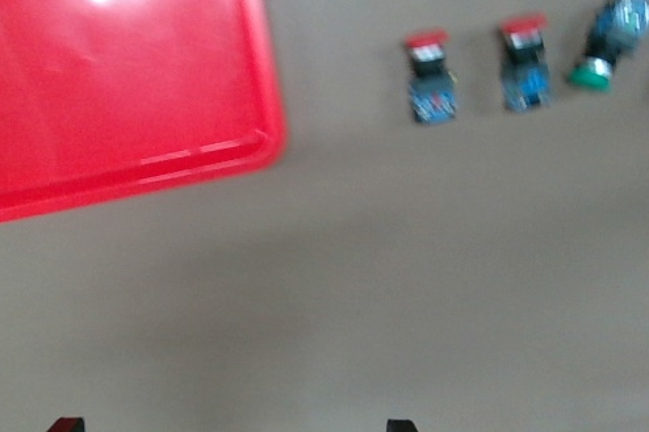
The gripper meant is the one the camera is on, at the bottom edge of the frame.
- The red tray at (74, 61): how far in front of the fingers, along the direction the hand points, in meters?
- Still 0.322 meters.
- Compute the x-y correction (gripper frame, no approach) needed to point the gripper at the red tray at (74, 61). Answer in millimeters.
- Shift 171 millimeters to the left and 199 millimeters up.
